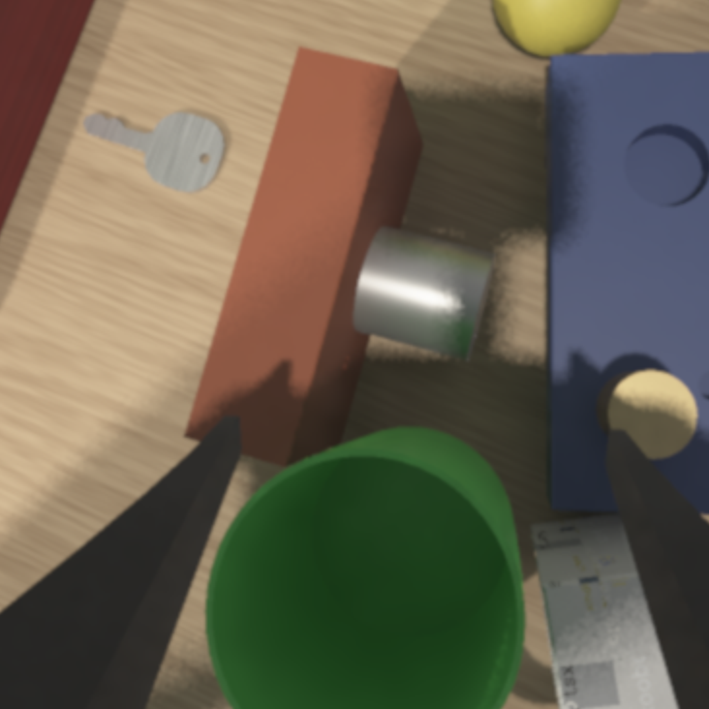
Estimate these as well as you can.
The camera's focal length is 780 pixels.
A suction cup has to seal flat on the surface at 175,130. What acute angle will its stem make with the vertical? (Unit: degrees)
0°
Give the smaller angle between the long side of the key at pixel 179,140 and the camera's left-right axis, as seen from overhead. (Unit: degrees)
19°
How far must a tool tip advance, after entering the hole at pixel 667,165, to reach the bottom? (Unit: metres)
0.011 m
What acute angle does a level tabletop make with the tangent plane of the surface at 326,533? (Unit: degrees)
0°
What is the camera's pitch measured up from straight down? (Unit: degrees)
11°
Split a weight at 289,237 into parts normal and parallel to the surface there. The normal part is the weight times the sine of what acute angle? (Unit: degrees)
90°
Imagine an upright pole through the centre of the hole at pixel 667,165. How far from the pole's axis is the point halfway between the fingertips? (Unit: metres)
0.101 m
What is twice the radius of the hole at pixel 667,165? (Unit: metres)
0.026 m
